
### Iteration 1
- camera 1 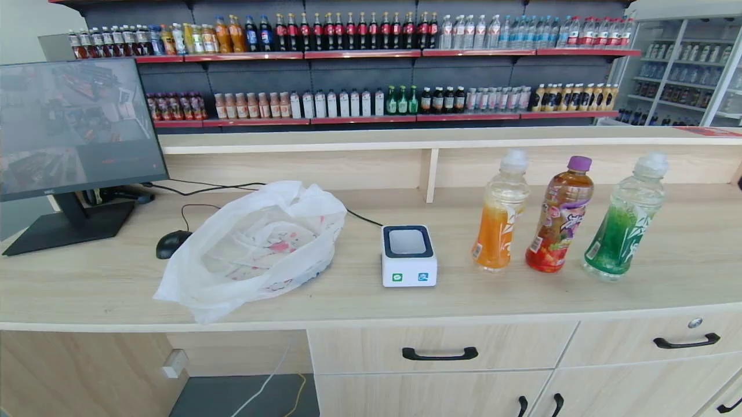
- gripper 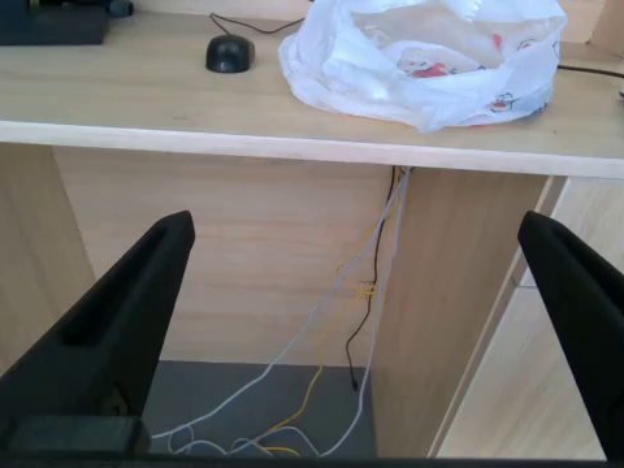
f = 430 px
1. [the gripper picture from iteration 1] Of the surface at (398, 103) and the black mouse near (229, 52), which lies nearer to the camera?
the surface at (398, 103)

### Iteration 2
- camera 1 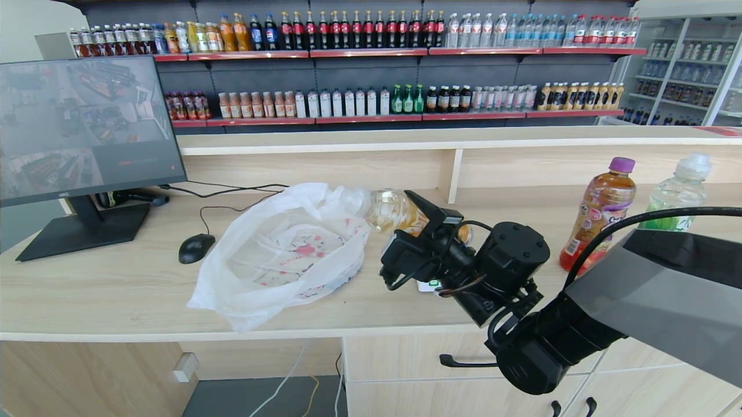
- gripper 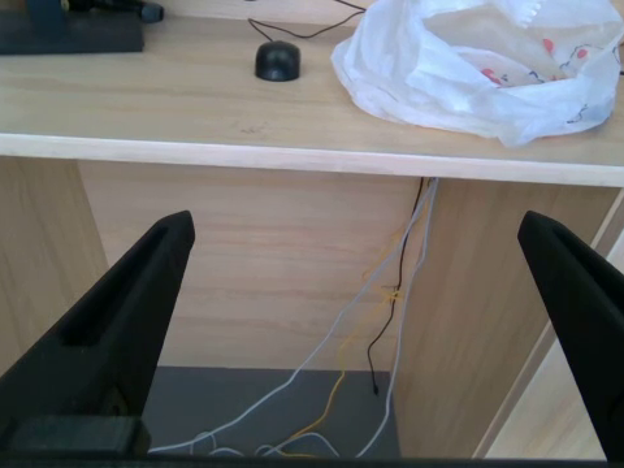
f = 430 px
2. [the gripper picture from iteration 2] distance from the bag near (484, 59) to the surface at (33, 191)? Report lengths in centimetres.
Around 69.8 centimetres, point to point.
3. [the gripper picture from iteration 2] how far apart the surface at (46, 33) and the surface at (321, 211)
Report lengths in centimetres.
Around 52.4 centimetres, point to point.
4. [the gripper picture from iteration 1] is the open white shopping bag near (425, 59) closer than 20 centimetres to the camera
No.
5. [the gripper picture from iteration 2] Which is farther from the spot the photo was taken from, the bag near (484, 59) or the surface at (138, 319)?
The bag near (484, 59) is deeper.
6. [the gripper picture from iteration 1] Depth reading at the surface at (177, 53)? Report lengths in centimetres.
About 52.5 centimetres from the camera.
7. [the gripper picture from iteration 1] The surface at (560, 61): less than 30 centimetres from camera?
No.
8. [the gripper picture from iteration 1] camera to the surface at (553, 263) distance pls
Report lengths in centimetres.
I'd say 11.3 centimetres.
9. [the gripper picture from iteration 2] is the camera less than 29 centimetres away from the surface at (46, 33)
No.
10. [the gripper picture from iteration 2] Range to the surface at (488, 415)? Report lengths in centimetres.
Roughly 60.4 centimetres.
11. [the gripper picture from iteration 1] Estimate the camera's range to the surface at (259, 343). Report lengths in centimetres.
Around 118.5 centimetres.
